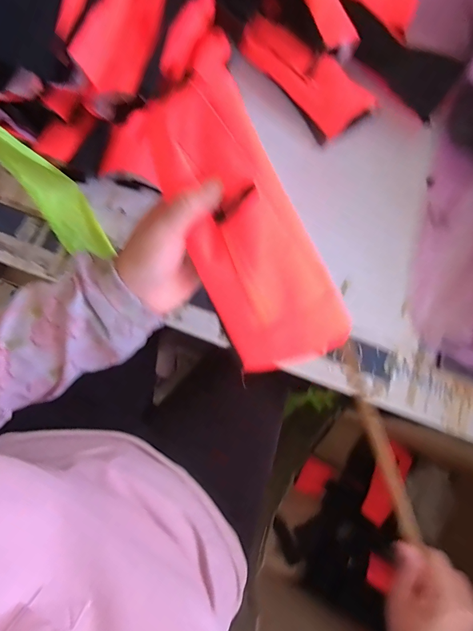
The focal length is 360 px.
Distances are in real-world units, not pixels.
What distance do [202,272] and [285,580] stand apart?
1119 mm

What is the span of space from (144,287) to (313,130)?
0.382 meters

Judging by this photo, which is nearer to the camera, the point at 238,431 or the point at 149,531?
the point at 149,531

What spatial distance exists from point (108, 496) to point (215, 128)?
0.309m

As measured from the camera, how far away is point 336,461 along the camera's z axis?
3.472ft

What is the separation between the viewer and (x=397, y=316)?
0.467 meters

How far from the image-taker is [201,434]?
18.61 inches

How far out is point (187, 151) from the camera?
0.857 feet

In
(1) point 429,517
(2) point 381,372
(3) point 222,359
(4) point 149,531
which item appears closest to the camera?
(4) point 149,531

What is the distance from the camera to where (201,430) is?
474mm

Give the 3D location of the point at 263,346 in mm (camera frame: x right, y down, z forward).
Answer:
(23, 27, 310)

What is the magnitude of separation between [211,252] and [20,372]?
183mm

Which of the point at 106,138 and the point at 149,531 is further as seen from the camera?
the point at 106,138

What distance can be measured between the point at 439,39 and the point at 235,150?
0.538 metres

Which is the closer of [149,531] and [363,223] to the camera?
[149,531]

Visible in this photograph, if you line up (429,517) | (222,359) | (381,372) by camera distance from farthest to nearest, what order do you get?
1. (429,517)
2. (222,359)
3. (381,372)

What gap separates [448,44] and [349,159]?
25.5 centimetres

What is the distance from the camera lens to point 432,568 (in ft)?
1.144

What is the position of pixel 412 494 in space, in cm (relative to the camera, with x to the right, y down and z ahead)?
(56.0, 56.8, 112.9)

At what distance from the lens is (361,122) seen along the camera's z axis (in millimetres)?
525

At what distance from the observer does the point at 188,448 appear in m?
0.466

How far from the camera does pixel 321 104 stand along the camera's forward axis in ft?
1.628

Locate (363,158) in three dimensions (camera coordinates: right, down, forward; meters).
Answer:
(0.186, -0.231, 0.521)
